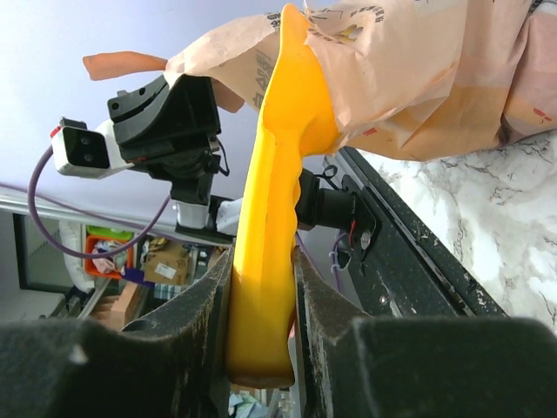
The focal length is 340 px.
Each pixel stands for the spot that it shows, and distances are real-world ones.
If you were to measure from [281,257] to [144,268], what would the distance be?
8.635 ft

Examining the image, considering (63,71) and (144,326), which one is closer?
(144,326)

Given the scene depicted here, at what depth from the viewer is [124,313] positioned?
2359 mm

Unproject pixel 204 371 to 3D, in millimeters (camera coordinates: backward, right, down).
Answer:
(-71, -16, 34)

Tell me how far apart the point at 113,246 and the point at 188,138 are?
2454 millimetres

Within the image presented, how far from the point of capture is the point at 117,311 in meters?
2.346

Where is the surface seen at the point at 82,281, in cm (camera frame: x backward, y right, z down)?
(-259.5, -152.1, 54.3)

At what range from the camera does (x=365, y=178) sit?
55.8cm

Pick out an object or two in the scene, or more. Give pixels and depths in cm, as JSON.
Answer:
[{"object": "yellow-orange scoop", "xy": [277, 218], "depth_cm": 13.2}]

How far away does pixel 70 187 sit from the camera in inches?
31.41

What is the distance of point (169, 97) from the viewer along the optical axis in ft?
0.973

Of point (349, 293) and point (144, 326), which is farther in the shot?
point (349, 293)

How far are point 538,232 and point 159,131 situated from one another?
319 millimetres

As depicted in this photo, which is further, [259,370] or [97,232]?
[97,232]

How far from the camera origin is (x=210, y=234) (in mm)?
693

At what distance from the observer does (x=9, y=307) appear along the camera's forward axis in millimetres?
2654

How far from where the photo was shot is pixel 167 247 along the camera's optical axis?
2582 millimetres

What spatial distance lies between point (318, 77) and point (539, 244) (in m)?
0.191
